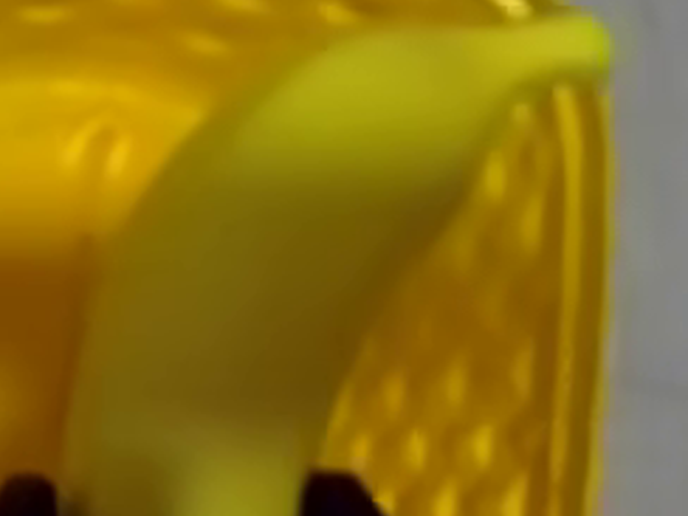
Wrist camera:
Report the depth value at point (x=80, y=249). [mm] 279 mm.
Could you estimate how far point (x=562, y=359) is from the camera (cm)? 21.4 cm.
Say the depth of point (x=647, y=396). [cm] 32.9 cm.
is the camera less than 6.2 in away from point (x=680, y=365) No.
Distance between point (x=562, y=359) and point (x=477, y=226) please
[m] 0.043 m.
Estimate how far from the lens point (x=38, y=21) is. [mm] 266 mm.
